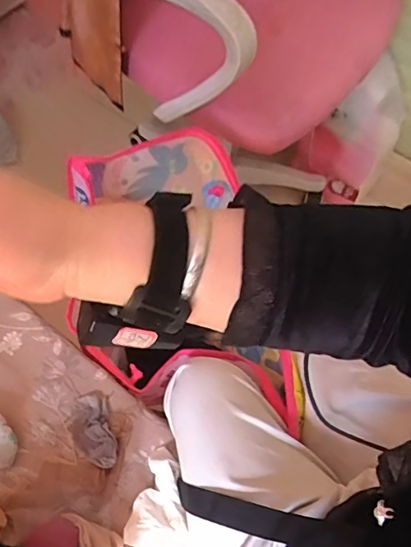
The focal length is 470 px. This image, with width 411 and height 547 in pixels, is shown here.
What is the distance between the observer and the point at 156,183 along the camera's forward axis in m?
0.94

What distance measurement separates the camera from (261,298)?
276mm

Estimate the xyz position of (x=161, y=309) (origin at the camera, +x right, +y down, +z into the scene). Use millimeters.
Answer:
(-25, 21, 268)

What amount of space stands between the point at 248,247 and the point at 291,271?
0.090ft

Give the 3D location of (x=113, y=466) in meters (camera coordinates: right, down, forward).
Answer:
(-0.113, 0.242, 0.556)

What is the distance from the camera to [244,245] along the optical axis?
274mm

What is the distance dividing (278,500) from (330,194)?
1.05 meters

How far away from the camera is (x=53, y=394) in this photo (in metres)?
0.62

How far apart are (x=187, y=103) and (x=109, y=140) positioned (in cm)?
76.4

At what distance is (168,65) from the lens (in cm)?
90.9

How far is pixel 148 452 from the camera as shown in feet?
1.94

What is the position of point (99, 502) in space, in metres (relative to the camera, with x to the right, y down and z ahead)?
(-0.125, 0.276, 0.520)

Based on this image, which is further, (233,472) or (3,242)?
(233,472)

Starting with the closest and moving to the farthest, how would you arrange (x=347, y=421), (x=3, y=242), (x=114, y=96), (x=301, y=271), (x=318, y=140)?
(x=3, y=242), (x=301, y=271), (x=347, y=421), (x=114, y=96), (x=318, y=140)

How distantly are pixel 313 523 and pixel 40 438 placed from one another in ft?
1.18

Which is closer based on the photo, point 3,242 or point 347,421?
point 3,242

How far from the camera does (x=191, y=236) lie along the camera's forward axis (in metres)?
0.27

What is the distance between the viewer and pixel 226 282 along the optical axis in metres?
0.27

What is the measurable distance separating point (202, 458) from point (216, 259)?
315 mm

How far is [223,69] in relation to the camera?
80.5 centimetres

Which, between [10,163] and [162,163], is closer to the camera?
[162,163]

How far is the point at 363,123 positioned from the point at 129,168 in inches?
24.45

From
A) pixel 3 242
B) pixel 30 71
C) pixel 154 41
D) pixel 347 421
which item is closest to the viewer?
pixel 3 242
